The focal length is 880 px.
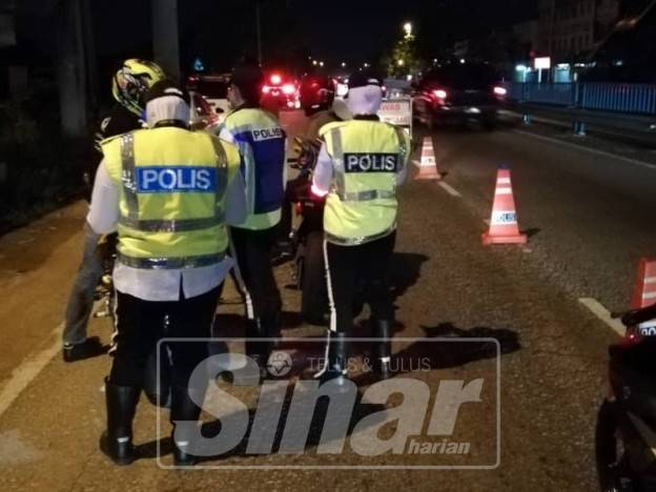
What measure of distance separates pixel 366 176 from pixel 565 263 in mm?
4162

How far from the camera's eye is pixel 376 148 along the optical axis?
196 inches

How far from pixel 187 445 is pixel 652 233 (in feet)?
23.2

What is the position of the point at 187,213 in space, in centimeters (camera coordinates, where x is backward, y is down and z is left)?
(-405, -15, 64)

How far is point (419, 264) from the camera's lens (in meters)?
8.68

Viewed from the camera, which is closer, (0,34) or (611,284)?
(611,284)

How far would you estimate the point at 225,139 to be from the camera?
518 centimetres

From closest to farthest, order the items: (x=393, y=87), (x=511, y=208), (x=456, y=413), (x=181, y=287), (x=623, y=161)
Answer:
(x=181, y=287) < (x=456, y=413) < (x=511, y=208) < (x=623, y=161) < (x=393, y=87)

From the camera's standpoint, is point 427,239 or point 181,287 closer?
point 181,287

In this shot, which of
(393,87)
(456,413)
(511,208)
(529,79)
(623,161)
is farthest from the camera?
(529,79)

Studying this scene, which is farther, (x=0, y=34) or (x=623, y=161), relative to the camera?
(x=623, y=161)

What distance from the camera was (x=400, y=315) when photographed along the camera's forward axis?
6.93 metres

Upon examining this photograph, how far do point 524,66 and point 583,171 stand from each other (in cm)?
3649

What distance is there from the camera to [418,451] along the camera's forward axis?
4.52 m

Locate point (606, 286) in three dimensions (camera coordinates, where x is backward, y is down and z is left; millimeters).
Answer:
(-7637, 351, -2410)

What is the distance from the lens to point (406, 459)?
443cm

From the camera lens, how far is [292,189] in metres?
6.54

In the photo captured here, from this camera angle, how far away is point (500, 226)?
9.61 m

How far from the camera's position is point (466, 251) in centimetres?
917

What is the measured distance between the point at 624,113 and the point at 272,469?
19.9 m

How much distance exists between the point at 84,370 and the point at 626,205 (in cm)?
844

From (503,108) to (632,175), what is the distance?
12.2 m

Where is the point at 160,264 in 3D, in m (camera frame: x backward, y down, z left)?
(-4.07, 0.08, 0.77)
